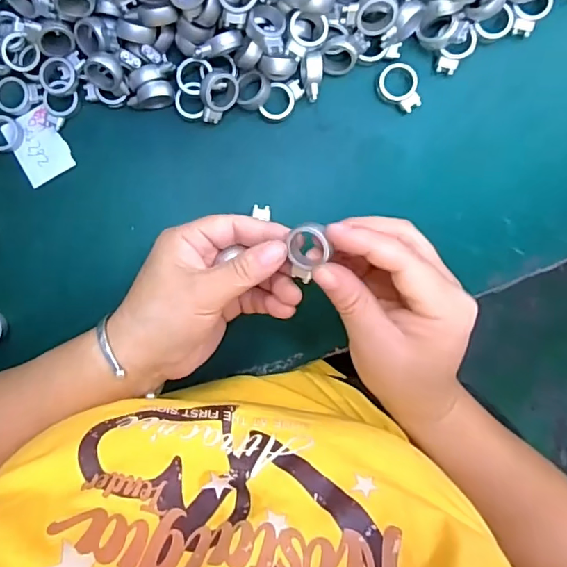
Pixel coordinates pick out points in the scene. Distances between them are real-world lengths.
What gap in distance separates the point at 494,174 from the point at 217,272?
21.9cm

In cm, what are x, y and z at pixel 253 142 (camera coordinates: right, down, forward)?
(-2.3, -10.2, 33.6)

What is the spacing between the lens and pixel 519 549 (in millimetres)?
306

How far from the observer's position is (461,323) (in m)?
0.269

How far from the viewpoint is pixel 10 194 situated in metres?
0.327

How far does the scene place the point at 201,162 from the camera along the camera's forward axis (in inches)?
13.23

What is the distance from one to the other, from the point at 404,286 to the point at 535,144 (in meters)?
0.181

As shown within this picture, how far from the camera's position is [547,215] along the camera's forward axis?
364mm

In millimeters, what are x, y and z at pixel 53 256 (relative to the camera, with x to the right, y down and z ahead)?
(-174, -21, 340)

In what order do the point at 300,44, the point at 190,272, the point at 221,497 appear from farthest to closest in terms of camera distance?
the point at 300,44 > the point at 190,272 > the point at 221,497

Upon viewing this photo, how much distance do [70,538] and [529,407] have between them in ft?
3.573

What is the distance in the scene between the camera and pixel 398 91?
0.336 m

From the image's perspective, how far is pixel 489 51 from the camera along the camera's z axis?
1.124ft

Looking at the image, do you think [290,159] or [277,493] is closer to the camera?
[277,493]

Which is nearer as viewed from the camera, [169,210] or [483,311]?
[169,210]

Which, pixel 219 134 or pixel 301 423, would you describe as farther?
pixel 219 134

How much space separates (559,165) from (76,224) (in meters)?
0.347

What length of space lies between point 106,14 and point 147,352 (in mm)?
224

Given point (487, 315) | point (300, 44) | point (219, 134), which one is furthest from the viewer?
point (487, 315)

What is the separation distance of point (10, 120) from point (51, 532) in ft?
0.897

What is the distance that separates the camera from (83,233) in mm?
340

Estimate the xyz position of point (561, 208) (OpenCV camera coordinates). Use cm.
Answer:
(18.9, -5.6, 36.6)

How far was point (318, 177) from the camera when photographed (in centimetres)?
34.4
